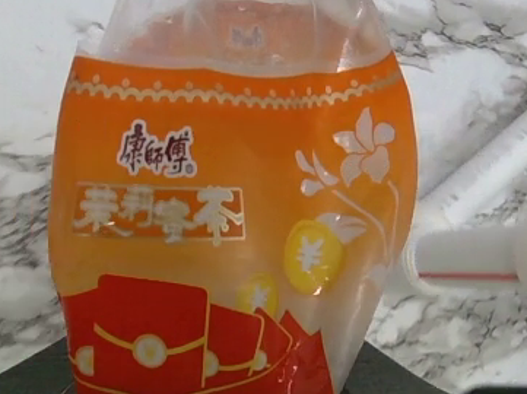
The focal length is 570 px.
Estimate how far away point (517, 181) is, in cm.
35.6
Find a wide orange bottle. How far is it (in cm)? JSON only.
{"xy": [232, 202], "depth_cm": 7.3}
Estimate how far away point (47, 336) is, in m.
0.25
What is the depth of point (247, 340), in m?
0.07
